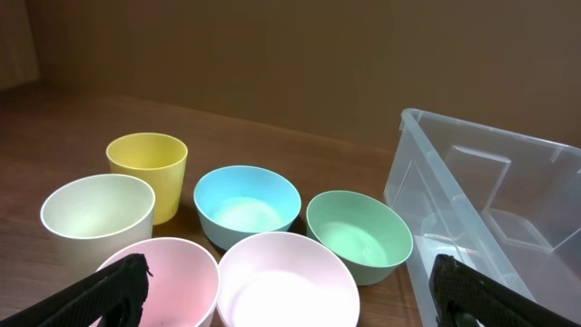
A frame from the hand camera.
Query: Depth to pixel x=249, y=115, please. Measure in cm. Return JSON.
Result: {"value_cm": 62.1}
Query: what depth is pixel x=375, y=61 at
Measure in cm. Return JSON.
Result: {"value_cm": 54.9}
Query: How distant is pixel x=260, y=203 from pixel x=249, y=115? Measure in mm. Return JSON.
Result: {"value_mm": 284}
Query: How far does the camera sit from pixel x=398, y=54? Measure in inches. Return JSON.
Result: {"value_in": 21.2}
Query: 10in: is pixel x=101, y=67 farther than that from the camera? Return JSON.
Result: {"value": true}
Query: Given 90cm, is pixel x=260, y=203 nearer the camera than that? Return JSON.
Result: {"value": true}
